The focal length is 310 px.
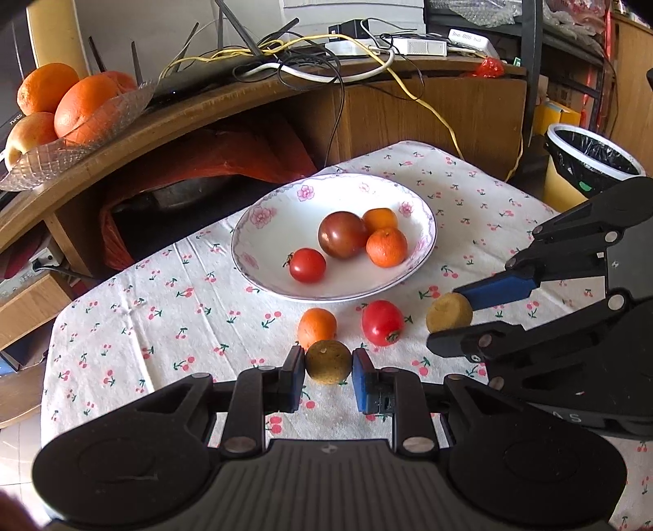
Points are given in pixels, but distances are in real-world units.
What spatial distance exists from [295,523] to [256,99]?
35.9 centimetres

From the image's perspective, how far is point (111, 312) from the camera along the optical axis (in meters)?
0.25

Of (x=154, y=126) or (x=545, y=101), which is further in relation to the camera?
(x=545, y=101)

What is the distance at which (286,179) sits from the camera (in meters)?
0.41

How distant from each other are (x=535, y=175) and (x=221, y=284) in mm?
798

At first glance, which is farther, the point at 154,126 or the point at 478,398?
the point at 154,126

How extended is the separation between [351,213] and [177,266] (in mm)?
181

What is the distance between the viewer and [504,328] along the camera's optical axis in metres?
0.12

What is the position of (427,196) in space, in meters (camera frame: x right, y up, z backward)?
(0.115, 0.099, -0.329)

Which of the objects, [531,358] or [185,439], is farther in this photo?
[531,358]

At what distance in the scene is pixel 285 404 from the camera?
0.10 m

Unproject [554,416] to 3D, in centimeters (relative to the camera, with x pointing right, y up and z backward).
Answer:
(5.9, -3.5, -5.6)

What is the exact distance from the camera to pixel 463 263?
0.25 m

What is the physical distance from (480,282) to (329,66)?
0.31 m

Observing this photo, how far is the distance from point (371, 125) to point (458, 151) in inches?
6.57

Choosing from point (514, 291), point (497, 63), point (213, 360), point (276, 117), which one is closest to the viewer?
point (514, 291)

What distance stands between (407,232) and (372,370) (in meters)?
0.18

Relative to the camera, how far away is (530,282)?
0.424ft

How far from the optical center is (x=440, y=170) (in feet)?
1.19

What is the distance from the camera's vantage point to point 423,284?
0.24 metres

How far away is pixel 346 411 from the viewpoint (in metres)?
0.18

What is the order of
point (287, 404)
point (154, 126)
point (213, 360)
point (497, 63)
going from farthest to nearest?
point (497, 63) > point (154, 126) > point (213, 360) > point (287, 404)

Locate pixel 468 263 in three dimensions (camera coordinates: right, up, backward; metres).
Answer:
(0.127, 0.017, -0.253)
